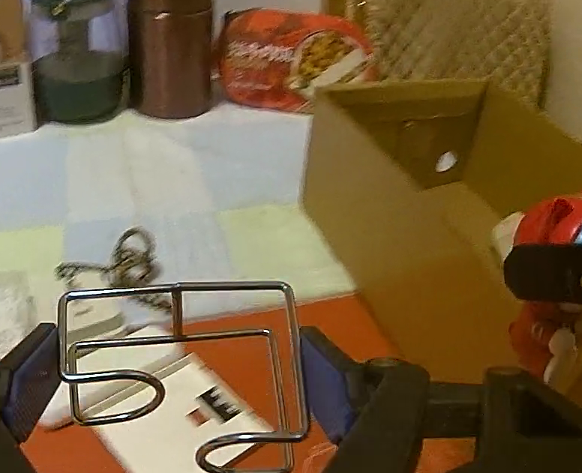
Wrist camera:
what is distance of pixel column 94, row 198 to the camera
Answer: 52.5 centimetres.
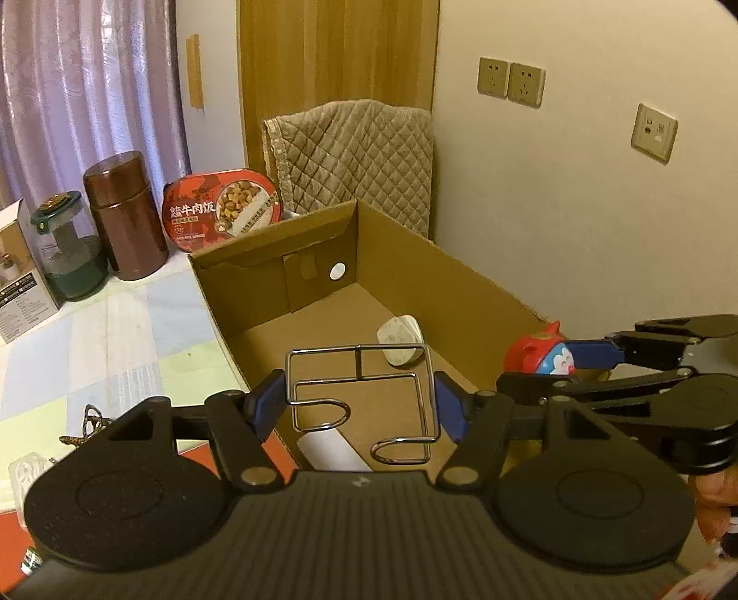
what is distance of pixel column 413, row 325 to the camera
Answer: 36.6 centimetres.
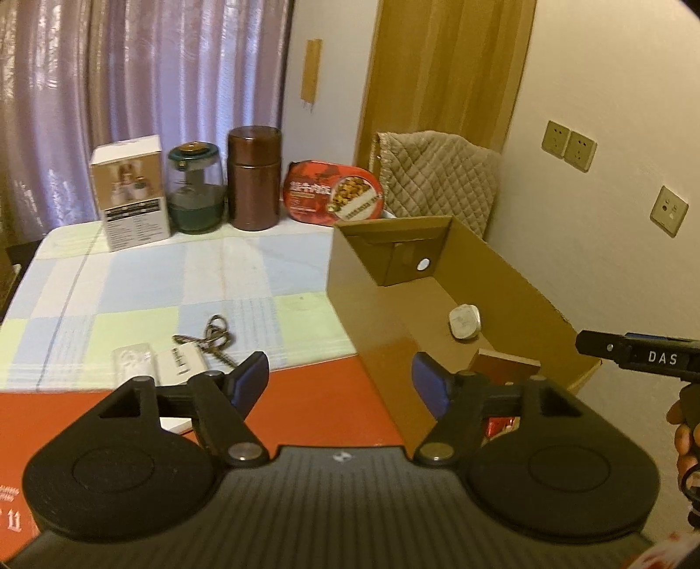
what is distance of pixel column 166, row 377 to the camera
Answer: 32.4 centimetres.
